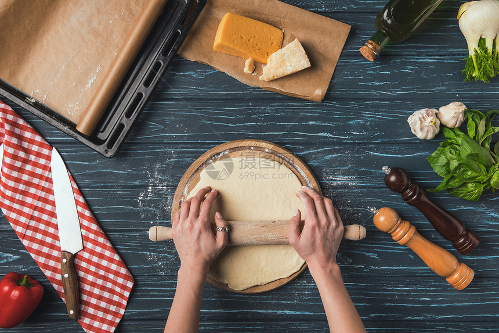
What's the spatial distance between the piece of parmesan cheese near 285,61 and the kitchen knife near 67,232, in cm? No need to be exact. Around 52 cm.
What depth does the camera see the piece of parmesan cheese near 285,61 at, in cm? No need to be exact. It's 66 cm away.
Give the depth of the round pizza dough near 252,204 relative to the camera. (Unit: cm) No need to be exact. 66 cm or so.
